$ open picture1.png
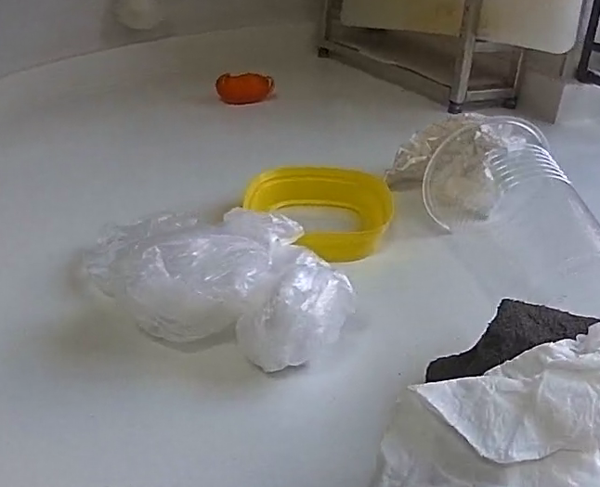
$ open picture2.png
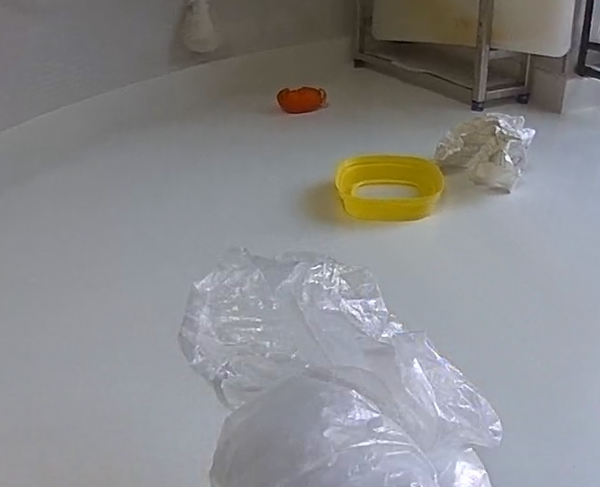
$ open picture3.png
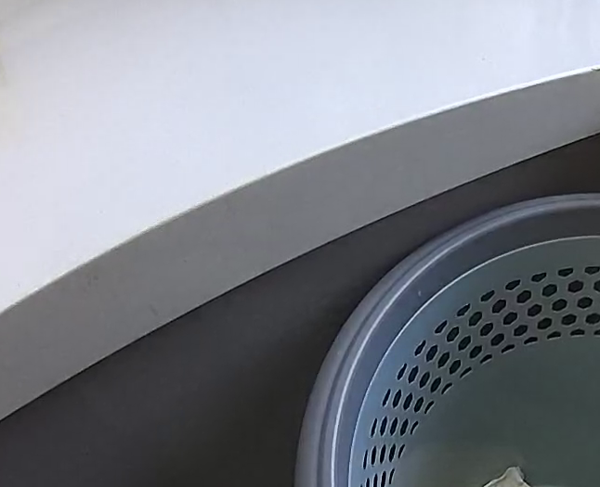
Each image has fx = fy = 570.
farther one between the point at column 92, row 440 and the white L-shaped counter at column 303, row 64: white L-shaped counter at column 303, row 64
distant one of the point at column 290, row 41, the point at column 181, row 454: point at column 290, row 41
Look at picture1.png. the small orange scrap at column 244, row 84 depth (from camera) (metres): 0.46
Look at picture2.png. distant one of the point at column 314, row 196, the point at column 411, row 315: point at column 314, row 196
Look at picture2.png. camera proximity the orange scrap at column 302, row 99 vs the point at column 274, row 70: orange scrap at column 302, row 99
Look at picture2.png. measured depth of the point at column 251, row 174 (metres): 0.45
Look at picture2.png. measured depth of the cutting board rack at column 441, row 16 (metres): 0.56
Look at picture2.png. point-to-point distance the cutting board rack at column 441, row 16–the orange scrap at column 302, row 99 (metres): 0.17
